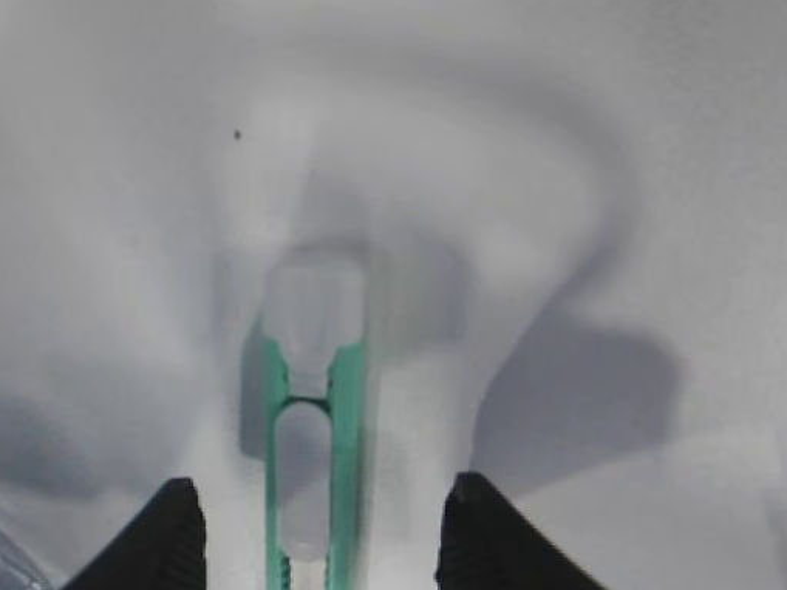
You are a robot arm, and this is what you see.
you're the gripper. is the knife @ (313, 539) less than 0.02 m from your fingertips?

yes

